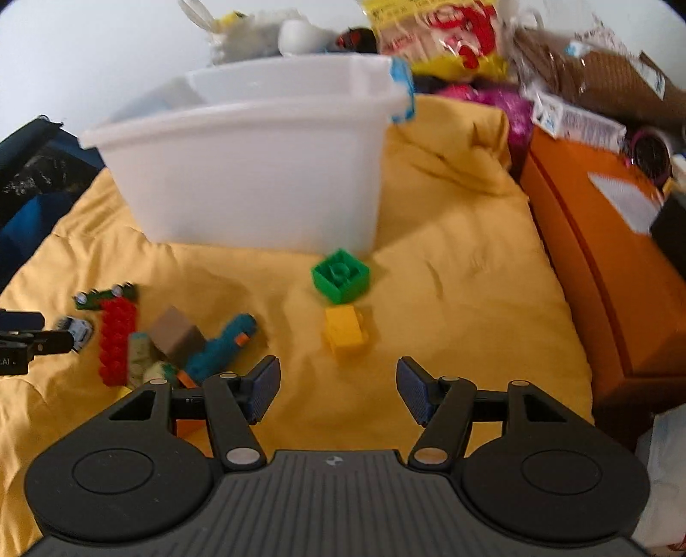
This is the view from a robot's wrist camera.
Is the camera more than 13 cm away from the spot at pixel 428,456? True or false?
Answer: False
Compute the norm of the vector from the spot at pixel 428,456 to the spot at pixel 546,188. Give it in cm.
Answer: About 35.2 cm
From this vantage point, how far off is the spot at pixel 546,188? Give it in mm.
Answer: About 294 mm
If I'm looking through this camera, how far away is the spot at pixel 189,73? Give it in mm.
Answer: About 290 mm
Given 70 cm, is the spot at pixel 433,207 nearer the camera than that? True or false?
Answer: True
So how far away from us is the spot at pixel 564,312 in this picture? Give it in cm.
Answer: About 21.1 cm
